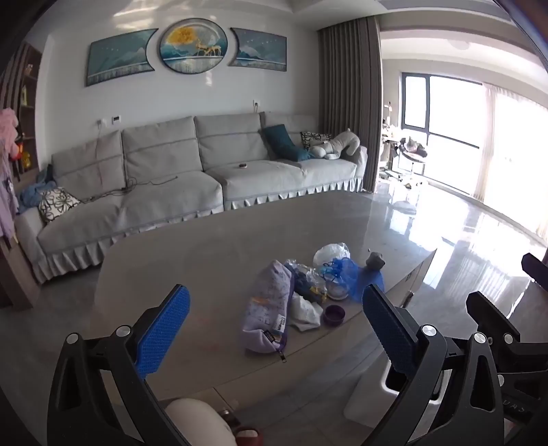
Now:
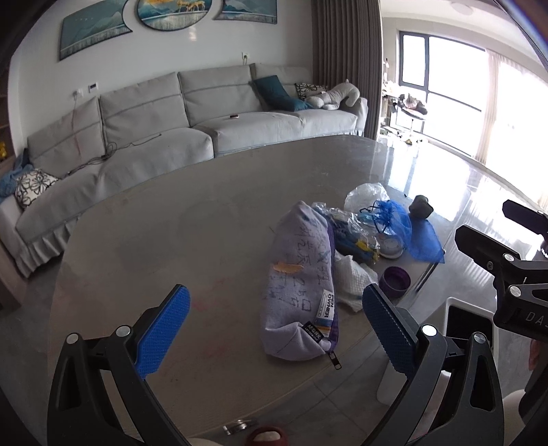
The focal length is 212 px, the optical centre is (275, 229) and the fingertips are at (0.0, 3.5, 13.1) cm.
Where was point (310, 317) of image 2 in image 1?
[269, 328]
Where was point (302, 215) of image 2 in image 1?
[274, 270]
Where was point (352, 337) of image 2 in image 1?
[297, 346]
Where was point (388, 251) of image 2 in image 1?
[335, 295]
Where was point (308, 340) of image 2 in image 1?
[265, 340]
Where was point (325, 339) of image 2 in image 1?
[276, 342]
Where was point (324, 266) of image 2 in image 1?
[282, 301]
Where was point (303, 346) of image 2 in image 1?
[262, 343]
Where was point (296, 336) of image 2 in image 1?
[259, 336]
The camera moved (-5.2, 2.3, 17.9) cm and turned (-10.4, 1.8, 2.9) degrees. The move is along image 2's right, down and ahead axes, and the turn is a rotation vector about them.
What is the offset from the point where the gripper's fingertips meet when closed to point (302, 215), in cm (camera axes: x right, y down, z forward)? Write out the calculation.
Match in image 1: (274, 270)
Lens distortion: small
Without the rotation = (274, 270) rotated by (10.4, -1.8, -2.9) degrees = (268, 231)
Parallax in x = 268 − 302 = -34 px
Pixels from centre = 268 − 275 = -7 px
Depth = (focal length × move right − pixels from centre × move ahead) ÷ parallax = (212 × (-5.2) − (-7) × 17.9) ÷ (-34) = (-1102.4 − (-125.3)) ÷ (-34) = -977.1 ÷ (-34) = 28.7 cm
Right of the camera = (x − centre x) × depth ÷ focal length = (302 − 275) × 28.7 ÷ 212 = 3.7 cm
Down from the camera = (y − centre y) × depth ÷ focal length = (215 − 229) × 28.7 ÷ 212 = -1.9 cm
From the fingertips = (right, down, depth) − fingertips = (3.7, -1.9, 28.7) − (0.0, 3.5, 13.1) = (3.7, -5.4, 15.6) cm
Between the fingers? no
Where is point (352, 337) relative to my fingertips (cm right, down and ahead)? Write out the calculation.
Match in image 1: (297, 346)
Lens distortion: too large to triangulate
Depth by eye ≈ 22.0 cm
Right of the camera ≈ 9.4 cm
Down from the camera ≈ 13.0 cm
From the fingertips = (right, down, depth) − fingertips = (9.4, 13.0, 22.0) − (0.0, 3.5, 13.1) = (9.4, 9.5, 8.9) cm
Between the fingers? no
